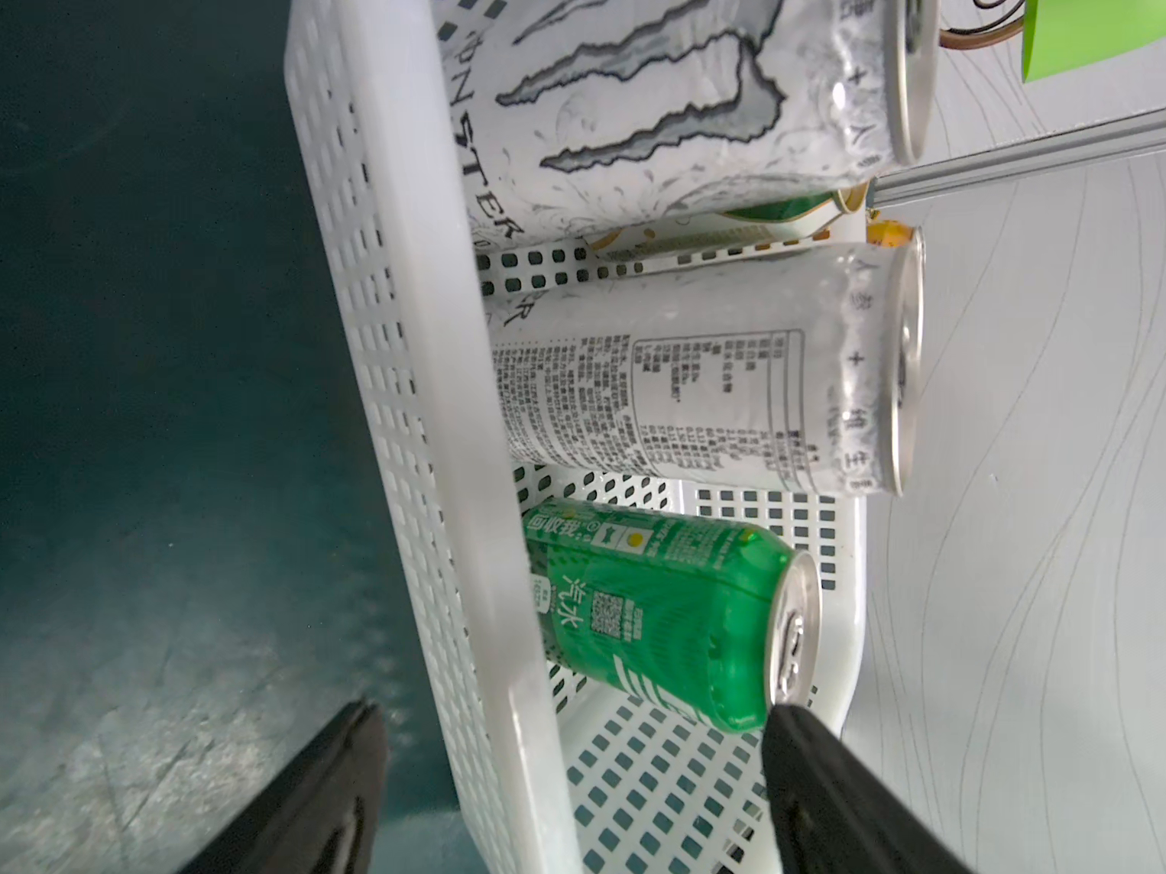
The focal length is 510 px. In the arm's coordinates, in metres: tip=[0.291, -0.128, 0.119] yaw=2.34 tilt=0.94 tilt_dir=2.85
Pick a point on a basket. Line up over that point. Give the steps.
Basket: pixel (611, 797)
Where the gripper would land: (319, 598)
Gap right in the picture ≈ 0.106 m
Gap up in the picture ≈ -0.105 m
Picture right, in the arm's axes = (cos(yaw), sin(yaw)) = (cos(2.34), sin(2.34)) = (-0.696, 0.718)
Picture up, in the arm's axes = (-sin(yaw), cos(yaw)) = (-0.718, -0.696)
Move = gap right · picture right + gap up · picture up = 0.106 · (-0.696, 0.718) + (-0.105) · (-0.718, -0.696) = (0.002, 0.149) m
Target = tip + move = (0.291, -0.128) + (0.002, 0.149) = (0.293, 0.021) m
Length of the move = √(0.002² + 0.149²) = 0.149 m
Lined up before moving (within 0.02 m)? 0.149 ≥ 0.02, so no
